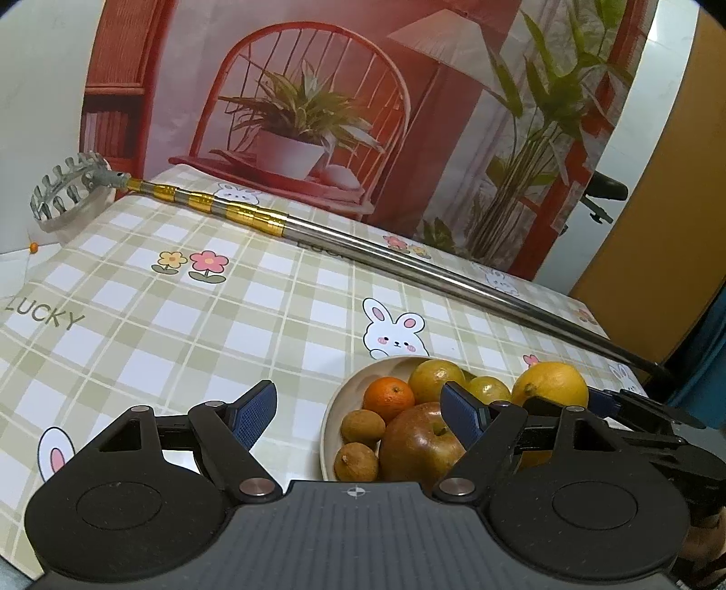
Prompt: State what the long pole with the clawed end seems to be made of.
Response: Shiny metal

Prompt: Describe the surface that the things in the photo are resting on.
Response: They are on a table covered with a checked cloth printed with cartoon rabbits and flowers.

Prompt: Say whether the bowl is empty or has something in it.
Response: The bowl is filled with several round, fruit-like items.

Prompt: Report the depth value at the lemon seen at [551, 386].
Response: The estimated depth of the lemon seen at [551, 386] from the camera is 181 millimetres.

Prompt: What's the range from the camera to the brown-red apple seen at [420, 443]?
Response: In this image, the depth of the brown-red apple seen at [420, 443] is roughly 187 millimetres.

